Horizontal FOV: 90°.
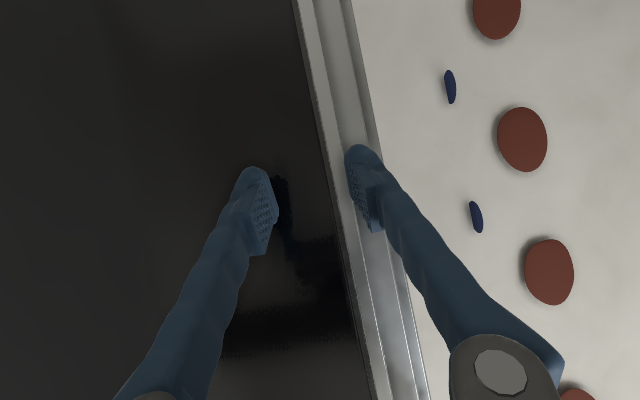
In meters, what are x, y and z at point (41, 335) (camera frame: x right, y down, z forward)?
(-0.184, 0.090, 0.213)

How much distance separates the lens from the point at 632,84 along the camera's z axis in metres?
1.07

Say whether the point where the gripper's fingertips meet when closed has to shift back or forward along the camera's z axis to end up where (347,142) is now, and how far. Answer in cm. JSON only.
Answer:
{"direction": "forward", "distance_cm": 2.7}

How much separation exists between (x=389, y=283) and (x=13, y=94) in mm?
274

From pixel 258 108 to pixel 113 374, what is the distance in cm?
19.7

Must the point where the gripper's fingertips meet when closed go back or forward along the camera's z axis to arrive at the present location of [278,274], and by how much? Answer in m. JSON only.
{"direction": "forward", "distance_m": 0.028}

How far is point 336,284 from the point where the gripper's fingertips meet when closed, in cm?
6.9

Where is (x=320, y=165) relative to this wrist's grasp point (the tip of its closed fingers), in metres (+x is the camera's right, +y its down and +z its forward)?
(0.006, -0.013, 0.025)

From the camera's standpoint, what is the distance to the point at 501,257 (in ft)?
3.62

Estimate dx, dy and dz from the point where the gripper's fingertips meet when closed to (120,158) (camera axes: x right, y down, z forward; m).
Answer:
(-0.123, -0.018, 0.032)

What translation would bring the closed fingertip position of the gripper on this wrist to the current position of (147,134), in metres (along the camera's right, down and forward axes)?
(-0.105, -0.033, 0.031)

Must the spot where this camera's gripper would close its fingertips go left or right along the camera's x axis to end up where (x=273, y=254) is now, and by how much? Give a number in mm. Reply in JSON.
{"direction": "left", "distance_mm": 24}

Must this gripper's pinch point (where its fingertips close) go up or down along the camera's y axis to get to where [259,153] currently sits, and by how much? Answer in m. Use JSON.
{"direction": "up", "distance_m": 0.020}

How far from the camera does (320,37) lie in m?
0.20

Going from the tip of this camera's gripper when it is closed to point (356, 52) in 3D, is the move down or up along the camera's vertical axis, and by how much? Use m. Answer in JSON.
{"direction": "up", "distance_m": 0.090}

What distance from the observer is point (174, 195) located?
8.14 inches

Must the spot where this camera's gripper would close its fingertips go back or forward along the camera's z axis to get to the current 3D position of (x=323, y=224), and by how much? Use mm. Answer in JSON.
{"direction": "forward", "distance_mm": 26}

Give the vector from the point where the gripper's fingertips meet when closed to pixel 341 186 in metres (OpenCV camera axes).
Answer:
(0.019, 0.001, 0.024)

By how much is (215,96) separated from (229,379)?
0.18 m

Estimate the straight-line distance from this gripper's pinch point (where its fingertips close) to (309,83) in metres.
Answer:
0.07
